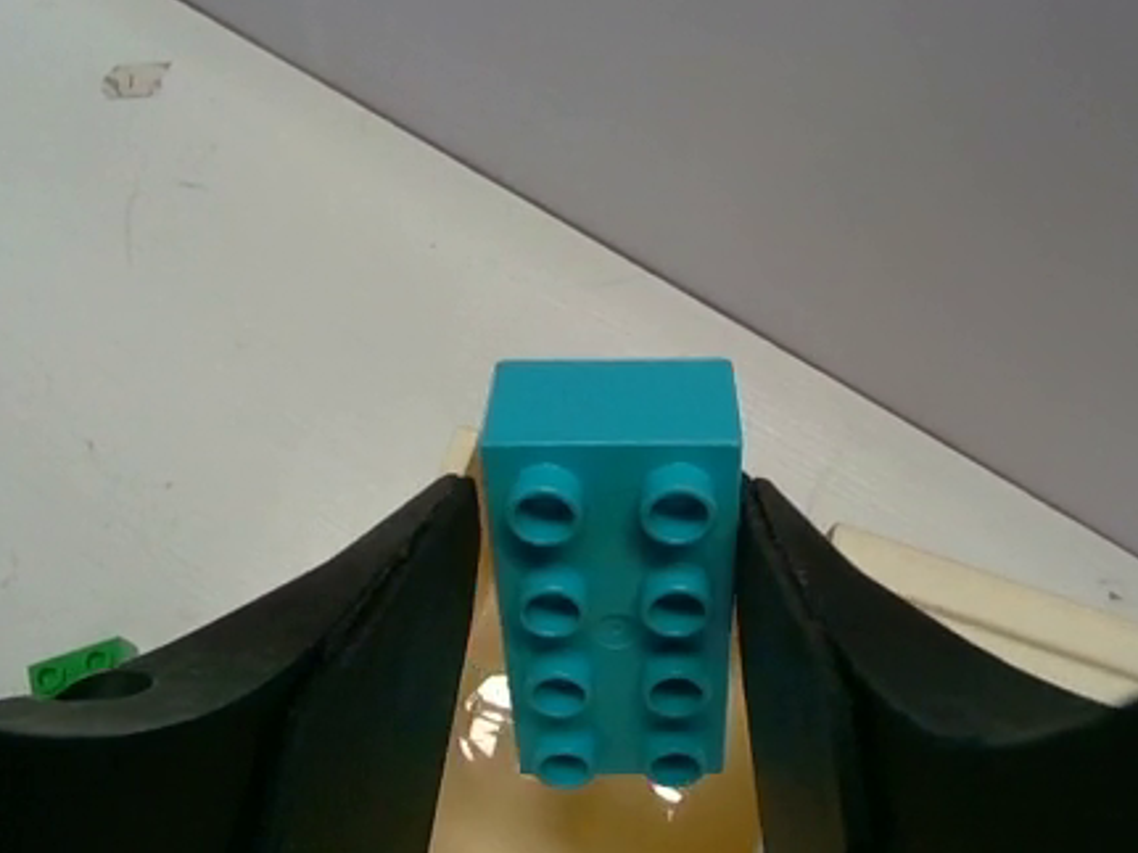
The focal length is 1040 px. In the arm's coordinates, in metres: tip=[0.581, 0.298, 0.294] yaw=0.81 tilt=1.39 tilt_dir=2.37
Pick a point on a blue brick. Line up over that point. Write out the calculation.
Blue brick: pixel (608, 452)
Spot straight below the gripper: (604, 503)
Offset right in the picture ≈ -0.001 m
Offset up in the picture ≈ -0.003 m
Picture right, in the arm's axes = (cos(yaw), sin(yaw)) = (cos(0.81), sin(0.81)) = (0.689, 0.724)
Picture up, in the arm's axes = (-sin(yaw), cos(yaw)) = (-0.724, 0.689)
Move = offset right * picture right + offset up * picture up = -0.001 * (0.689, 0.724) + (-0.003) * (-0.724, 0.689) = (0.001, -0.003) m
Goal = tip + move = (0.581, 0.298) + (0.001, -0.003) = (0.582, 0.295) m
Length of the move = sqrt(0.001^2 + (-0.003)^2) = 0.003 m
Lined up to begin with (within 0.02 m)? 0.003 < 0.02, so yes
